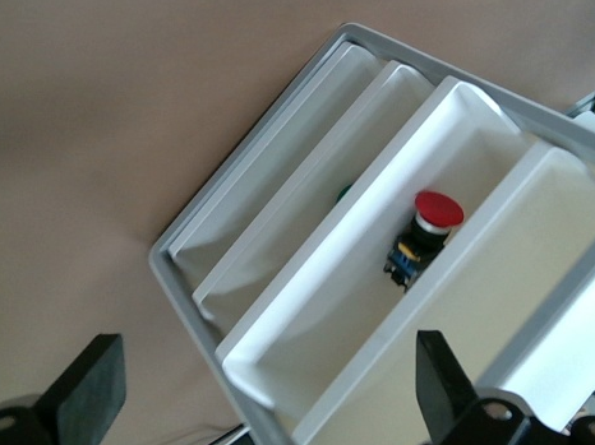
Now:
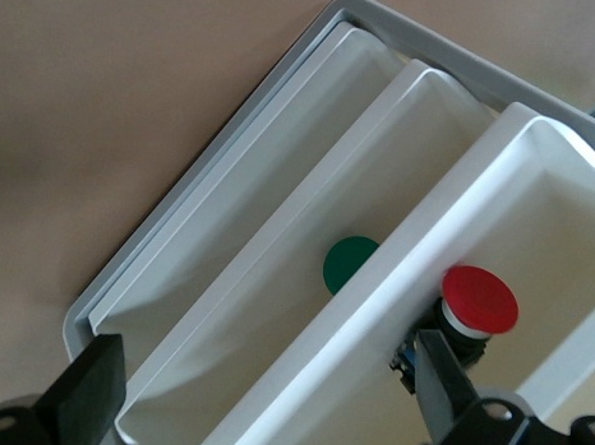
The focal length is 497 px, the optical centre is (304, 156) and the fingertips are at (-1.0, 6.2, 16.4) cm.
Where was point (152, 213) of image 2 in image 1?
[212, 177]
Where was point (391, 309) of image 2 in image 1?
[373, 224]
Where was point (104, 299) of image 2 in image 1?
[178, 237]
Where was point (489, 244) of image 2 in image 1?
[444, 177]
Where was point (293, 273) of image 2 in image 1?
[314, 211]
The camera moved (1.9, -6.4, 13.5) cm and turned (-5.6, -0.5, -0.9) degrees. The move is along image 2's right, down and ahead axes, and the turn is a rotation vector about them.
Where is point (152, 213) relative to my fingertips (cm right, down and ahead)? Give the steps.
Same point in image 1: (212, 177)
Lens distortion: small
With the camera's turn undone = (212, 177) rotated by (5.6, 0.5, 0.9) degrees = (216, 127)
Disparity in y = 127 - 213 = -86 px
Pixels from centre = 127 - 156 = -29 px
Depth = (focal length * move down - pixels from centre * move ahead) / disparity = (497 * (-6.4) - (-29) * 13.5) / (-86) = (-3180.8 - (-391.5)) / (-86) = -2789.3 / (-86) = 32.4 cm
Right of the camera = (x - centre x) * depth / focal length = (152 - 304) * 32.4 / 497 = -9.9 cm
Down from the camera = (y - centre y) * depth / focal length = (213 - 156) * 32.4 / 497 = 3.7 cm
Offset = (right, down, depth) - fingertips = (-9.9, 3.7, 32.4) - (-1.0, 6.2, 16.4) = (-8.9, -2.5, 16.0) cm
Is that point where the fingertips would close? no
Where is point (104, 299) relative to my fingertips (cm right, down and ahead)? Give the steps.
Same point in image 1: (178, 237)
Lens distortion: small
With the camera's turn undone = (178, 237) rotated by (5.6, 0.5, 0.9) degrees = (183, 186)
Disparity in y = 186 - 299 = -113 px
Pixels from centre = 186 - 156 = 30 px
Depth = (focal length * move down - pixels from centre * move ahead) / disparity = (497 * (-6.4) - 30 * 13.5) / (-113) = (-3180.8 - 405) / (-113) = -3585.8 / (-113) = 31.7 cm
Right of the camera ≈ -12.9 cm
Down from the camera ≈ 9.2 cm
Offset = (right, down, depth) - fingertips = (-12.9, 9.2, 31.7) - (-1.0, 6.2, 16.4) = (-11.9, 3.0, 15.3) cm
Is that point where the fingertips would close? no
